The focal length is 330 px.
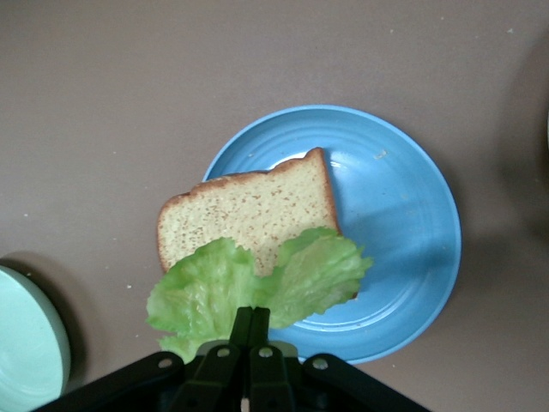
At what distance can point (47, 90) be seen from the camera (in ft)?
1.10

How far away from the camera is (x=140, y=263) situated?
338mm

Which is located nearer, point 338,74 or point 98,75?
point 338,74

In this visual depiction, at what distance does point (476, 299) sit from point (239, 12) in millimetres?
285

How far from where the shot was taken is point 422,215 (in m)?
0.23

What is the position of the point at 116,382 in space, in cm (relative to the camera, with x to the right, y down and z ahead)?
(-4.9, 5.3, 10.0)

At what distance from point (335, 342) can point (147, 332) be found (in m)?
0.20

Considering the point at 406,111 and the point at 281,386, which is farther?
the point at 406,111

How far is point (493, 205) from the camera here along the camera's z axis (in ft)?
0.75

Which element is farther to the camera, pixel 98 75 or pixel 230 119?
pixel 98 75

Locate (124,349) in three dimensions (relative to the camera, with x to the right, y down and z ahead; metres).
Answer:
(-0.170, 0.159, 0.367)

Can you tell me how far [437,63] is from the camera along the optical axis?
224 mm

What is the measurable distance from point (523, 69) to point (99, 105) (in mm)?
345

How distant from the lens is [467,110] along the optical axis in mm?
223

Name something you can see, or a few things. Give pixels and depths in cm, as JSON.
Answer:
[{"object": "bread", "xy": [249, 215], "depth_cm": 24.7}, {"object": "lettuce", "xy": [257, 283], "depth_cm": 16.0}]

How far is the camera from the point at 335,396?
0.321 feet

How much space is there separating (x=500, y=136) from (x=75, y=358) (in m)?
0.49

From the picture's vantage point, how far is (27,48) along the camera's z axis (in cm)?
33.3
